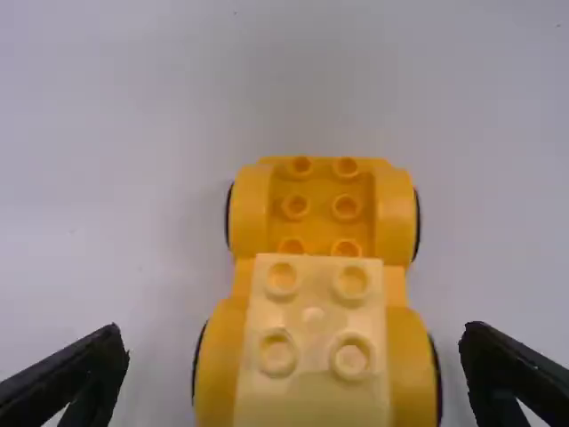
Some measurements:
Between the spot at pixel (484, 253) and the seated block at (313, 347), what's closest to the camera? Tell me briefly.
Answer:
I'd say the seated block at (313, 347).
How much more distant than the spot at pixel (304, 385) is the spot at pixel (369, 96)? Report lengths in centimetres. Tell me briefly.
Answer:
By about 9.9 centimeters.
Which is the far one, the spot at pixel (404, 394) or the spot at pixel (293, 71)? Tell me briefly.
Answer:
The spot at pixel (293, 71), it's more distant.
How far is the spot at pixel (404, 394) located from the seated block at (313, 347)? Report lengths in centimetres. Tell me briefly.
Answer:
About 2.2 centimeters, straight-line.
